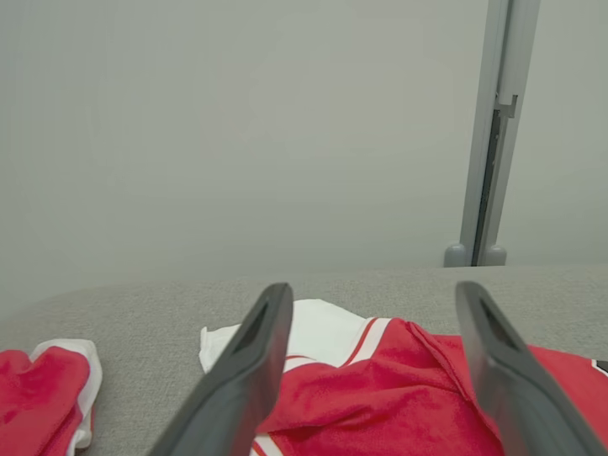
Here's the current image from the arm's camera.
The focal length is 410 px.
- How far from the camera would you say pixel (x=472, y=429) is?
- 20.9cm
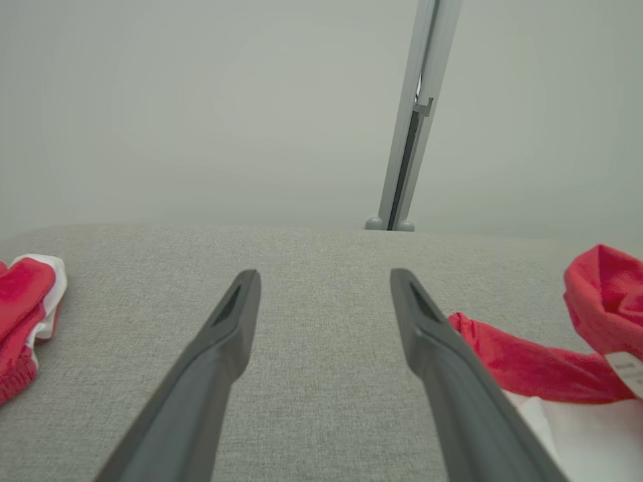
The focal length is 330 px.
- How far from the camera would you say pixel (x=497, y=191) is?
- 73.9cm
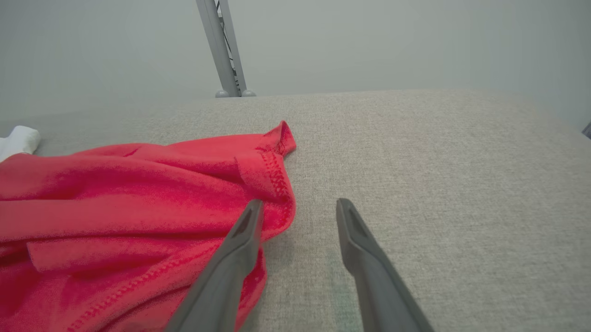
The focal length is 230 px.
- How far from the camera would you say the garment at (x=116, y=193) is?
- 13.7cm
